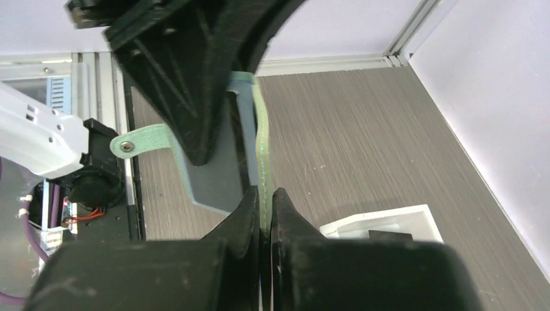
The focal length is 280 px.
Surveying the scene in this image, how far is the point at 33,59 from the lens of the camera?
53.4 centimetres

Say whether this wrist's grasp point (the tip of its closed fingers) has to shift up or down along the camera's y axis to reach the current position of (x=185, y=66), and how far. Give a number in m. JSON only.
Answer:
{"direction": "up", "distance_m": 0.064}

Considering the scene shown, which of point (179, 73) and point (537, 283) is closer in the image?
point (179, 73)

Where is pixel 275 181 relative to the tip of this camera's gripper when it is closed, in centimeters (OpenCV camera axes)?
(1.1, 2.4, 37.2)

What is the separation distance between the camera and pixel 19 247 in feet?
1.279

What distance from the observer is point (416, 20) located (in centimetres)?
72.5

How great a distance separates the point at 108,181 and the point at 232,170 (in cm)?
26.8

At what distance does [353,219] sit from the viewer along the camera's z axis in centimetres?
44.0

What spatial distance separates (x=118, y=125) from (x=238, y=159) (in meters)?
0.441

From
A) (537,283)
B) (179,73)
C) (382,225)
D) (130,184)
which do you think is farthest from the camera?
(537,283)

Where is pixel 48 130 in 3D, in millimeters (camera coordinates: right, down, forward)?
(-228, -29, 284)

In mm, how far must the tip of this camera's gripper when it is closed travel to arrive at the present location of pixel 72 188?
308

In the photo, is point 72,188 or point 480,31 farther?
point 480,31

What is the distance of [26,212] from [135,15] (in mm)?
436

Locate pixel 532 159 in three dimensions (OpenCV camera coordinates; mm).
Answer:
(521, 0, 554)

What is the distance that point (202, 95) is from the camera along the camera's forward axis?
5.47 inches

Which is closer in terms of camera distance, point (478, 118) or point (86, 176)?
point (86, 176)

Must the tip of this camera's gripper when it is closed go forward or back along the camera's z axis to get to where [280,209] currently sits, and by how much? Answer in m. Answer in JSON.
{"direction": "back", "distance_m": 0.043}

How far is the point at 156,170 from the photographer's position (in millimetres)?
485

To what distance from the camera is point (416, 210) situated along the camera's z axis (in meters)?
0.470

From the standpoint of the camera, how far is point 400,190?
56.8 centimetres

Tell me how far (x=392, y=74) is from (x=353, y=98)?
0.530 ft

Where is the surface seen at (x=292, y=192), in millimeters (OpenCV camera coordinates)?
(38, 62, 517)

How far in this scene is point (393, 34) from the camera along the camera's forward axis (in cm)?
77.1

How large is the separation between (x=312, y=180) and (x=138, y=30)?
1.466 ft

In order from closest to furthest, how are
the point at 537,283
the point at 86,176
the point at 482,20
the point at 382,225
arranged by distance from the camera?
the point at 86,176
the point at 382,225
the point at 537,283
the point at 482,20

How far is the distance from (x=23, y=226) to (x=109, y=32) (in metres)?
0.420
